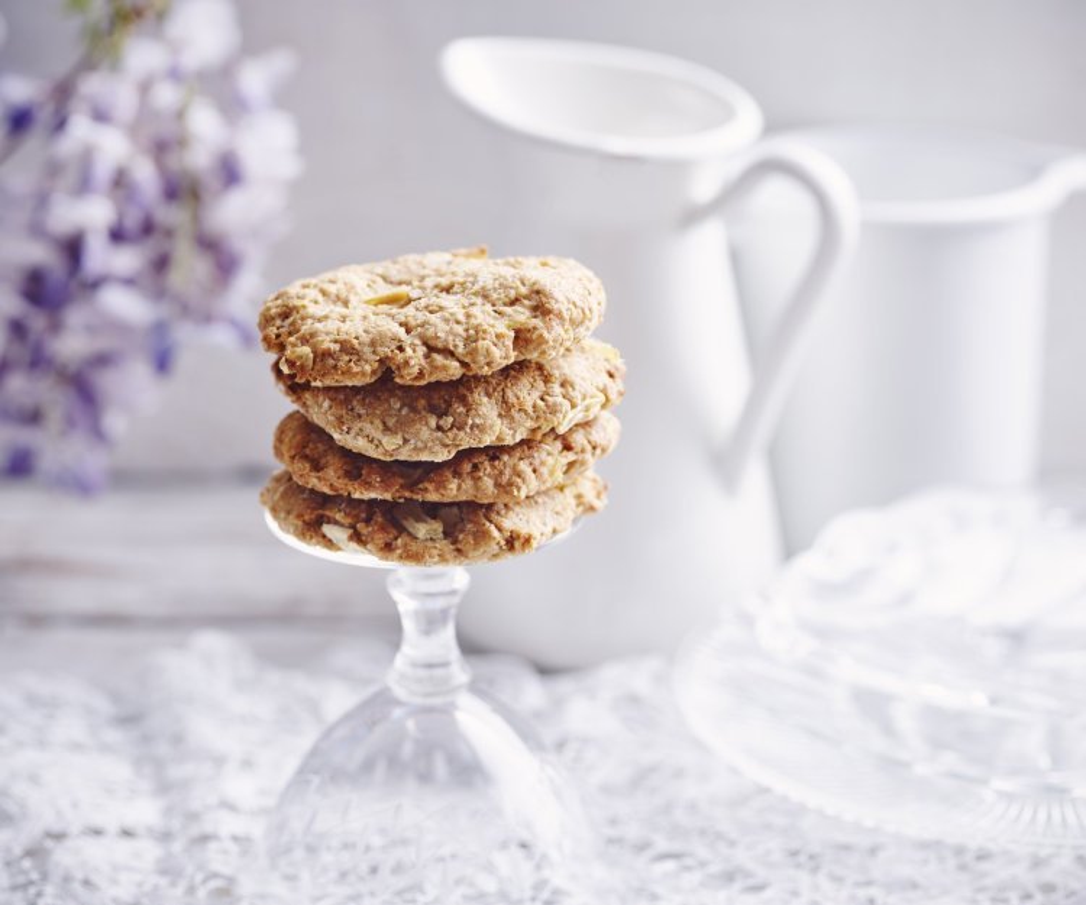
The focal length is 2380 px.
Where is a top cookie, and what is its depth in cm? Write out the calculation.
Location: (430, 316)
Edge pixels: (262, 336), (601, 299)
Span in pixels = sqrt((601 - 262)**2 + (336 - 299)**2) = 341 px
True span ~ 8.2 cm
Depth = focal length * true span / span in pixels = 2380 * 8.2 / 341 = 57.2 cm
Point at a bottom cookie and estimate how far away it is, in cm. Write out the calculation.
Location: (429, 523)
Edge pixels: (275, 520), (600, 508)
Span in pixels = sqrt((600 - 275)**2 + (520 - 508)**2) = 325 px
True span ~ 8.0 cm
Depth = focal length * true span / span in pixels = 2380 * 8.0 / 325 = 58.6 cm
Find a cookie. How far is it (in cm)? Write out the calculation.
Location: (465, 406)
Edge pixels: (314, 423), (621, 385)
Span in pixels = sqrt((621 - 314)**2 + (423 - 385)**2) = 309 px
True span ~ 7.4 cm
Depth = focal length * true span / span in pixels = 2380 * 7.4 / 309 = 57.0 cm
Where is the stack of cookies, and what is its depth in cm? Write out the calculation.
Location: (440, 406)
Edge pixels: (275, 440), (623, 368)
Span in pixels = sqrt((623 - 275)**2 + (440 - 368)**2) = 355 px
True span ~ 8.6 cm
Depth = focal length * true span / span in pixels = 2380 * 8.6 / 355 = 57.7 cm
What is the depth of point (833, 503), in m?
0.841
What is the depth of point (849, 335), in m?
0.813
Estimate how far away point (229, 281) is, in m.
0.810
